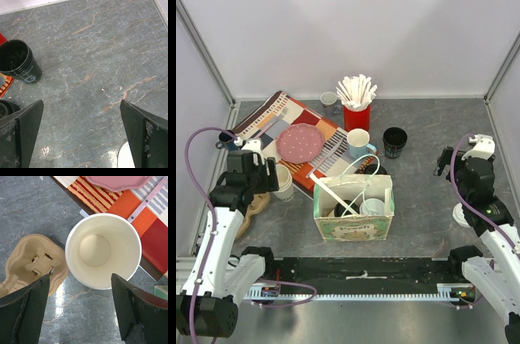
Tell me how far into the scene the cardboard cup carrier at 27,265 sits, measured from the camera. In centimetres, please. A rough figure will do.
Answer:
28
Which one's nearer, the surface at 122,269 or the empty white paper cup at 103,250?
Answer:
surface at 122,269
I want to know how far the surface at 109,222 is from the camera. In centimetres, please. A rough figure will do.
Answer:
17
